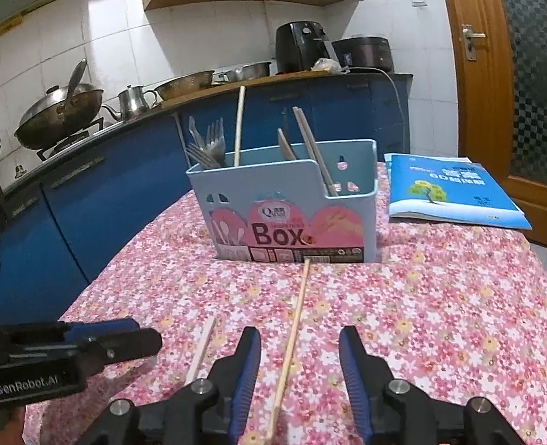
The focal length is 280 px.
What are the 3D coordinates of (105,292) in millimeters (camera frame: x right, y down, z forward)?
(-225, 83, 318)

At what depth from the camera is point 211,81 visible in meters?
0.899

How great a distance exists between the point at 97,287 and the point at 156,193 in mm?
392

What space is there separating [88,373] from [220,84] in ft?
3.578

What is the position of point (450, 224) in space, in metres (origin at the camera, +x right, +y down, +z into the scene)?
(0.207, -0.004, 0.287)

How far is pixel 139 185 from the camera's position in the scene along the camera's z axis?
650 millimetres

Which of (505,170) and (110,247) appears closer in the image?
(110,247)

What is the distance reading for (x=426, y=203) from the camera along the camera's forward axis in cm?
31.9

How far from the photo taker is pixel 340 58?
1.251 m

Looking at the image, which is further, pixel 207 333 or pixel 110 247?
pixel 110 247

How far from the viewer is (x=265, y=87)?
0.800 meters

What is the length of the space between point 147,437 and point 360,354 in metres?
0.079

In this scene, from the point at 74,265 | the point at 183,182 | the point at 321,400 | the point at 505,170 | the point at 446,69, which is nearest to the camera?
the point at 321,400

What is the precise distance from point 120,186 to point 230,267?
0.478m

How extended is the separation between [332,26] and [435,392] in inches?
75.03

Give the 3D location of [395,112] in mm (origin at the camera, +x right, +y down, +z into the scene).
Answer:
(599, -580, 1261)

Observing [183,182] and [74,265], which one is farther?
[183,182]

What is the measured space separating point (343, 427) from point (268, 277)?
0.165 m

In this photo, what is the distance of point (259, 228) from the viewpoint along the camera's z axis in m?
0.281

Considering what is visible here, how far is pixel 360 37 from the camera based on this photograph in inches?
44.53

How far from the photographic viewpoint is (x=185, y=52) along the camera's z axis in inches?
41.61

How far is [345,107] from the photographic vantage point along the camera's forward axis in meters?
1.036

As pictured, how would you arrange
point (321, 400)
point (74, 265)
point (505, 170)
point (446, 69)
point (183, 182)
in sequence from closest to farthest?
point (321, 400)
point (74, 265)
point (183, 182)
point (505, 170)
point (446, 69)
